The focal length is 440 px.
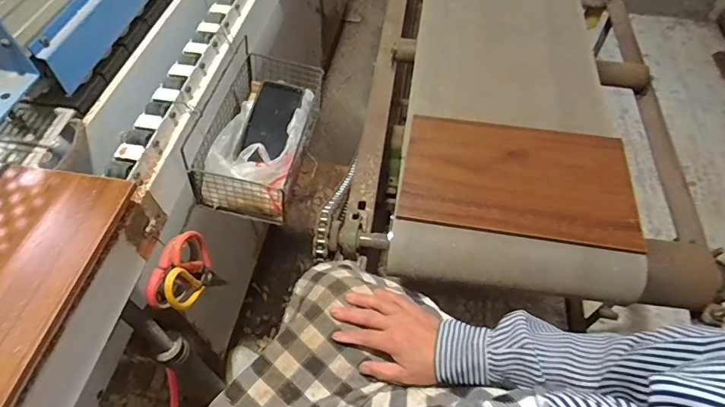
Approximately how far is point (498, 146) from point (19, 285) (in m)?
0.715

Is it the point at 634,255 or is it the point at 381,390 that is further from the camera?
the point at 634,255

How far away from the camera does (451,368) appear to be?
1.664ft

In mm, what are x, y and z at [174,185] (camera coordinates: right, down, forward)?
(-248, -24, 577)

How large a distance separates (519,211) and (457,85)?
35.5cm

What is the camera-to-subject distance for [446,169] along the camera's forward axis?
769 millimetres

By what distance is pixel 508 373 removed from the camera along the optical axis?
47.5 centimetres

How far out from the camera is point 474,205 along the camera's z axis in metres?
0.731

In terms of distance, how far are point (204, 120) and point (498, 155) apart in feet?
1.640

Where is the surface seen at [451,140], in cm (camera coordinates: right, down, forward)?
(16.4, -11.6, 81.2)

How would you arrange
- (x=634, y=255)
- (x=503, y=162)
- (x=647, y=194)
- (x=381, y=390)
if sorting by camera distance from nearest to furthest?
(x=381, y=390), (x=634, y=255), (x=503, y=162), (x=647, y=194)

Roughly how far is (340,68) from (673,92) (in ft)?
5.553

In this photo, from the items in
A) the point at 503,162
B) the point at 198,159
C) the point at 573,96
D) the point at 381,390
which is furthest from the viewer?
the point at 573,96

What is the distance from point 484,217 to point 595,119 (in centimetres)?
43.1

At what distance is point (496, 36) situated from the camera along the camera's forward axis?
1.014 metres

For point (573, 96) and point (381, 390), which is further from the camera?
point (573, 96)

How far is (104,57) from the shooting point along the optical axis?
1.918 feet

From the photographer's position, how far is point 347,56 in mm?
2137

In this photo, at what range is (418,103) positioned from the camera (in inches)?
34.81

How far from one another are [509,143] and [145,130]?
600 millimetres

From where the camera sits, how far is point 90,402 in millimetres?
640

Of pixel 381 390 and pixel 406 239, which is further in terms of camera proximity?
pixel 406 239

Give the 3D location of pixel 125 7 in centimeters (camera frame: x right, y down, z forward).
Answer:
(-33.4, -27.5, 61.6)
